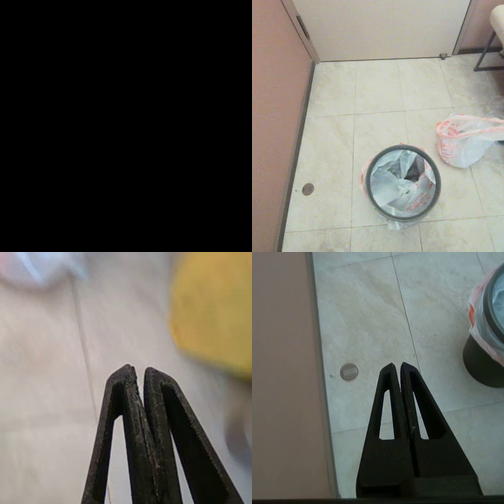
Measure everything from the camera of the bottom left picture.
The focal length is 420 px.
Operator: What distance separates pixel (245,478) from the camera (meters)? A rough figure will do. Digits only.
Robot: 0.70
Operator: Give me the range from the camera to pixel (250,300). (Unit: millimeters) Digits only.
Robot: 578
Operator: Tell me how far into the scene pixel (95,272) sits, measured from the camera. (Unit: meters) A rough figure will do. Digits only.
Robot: 0.75
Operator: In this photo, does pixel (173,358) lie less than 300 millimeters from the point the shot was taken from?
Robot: No.
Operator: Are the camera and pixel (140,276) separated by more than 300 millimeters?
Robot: Yes.
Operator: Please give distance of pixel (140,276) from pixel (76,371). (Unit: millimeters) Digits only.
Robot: 208
